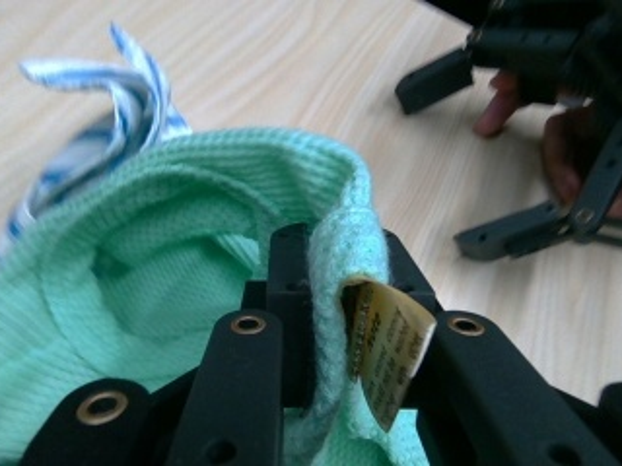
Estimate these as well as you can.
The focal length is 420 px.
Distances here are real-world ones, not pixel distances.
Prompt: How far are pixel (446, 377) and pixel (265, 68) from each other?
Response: 20.7 centimeters.

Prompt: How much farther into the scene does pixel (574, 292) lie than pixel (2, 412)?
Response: 11.1 centimeters.

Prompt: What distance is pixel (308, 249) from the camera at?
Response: 9.5 centimeters.

